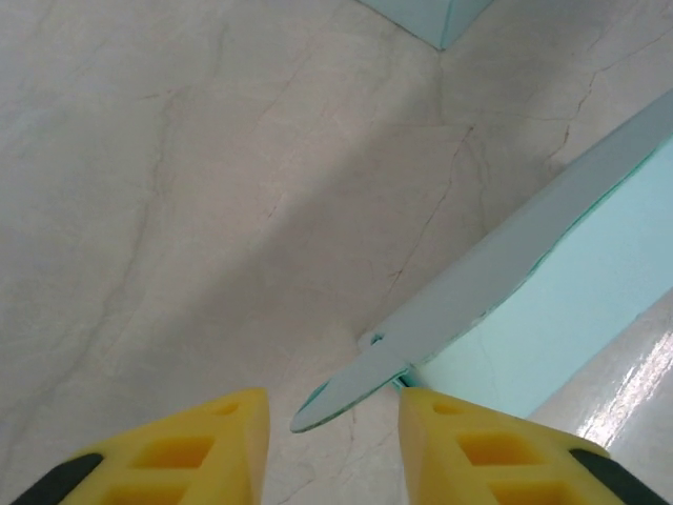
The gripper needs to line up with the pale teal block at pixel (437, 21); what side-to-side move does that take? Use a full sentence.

Lining my fingers up with the pale teal block at pixel (437, 21) takes a sideways move of 61 millimetres right.

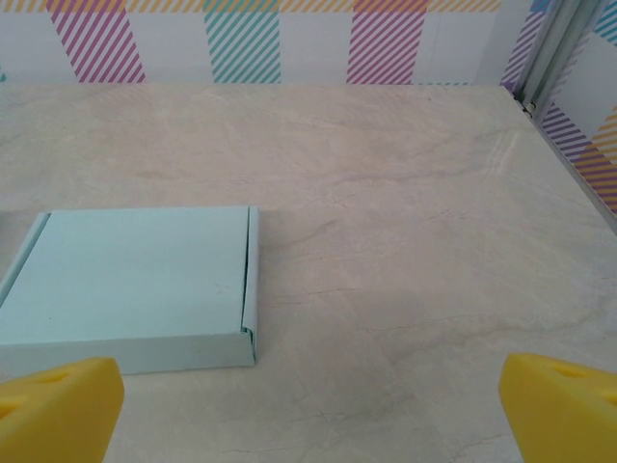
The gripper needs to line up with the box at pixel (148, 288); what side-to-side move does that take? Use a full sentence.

Lining my fingers up with the box at pixel (148, 288) takes a sideways move of 95 millimetres left.

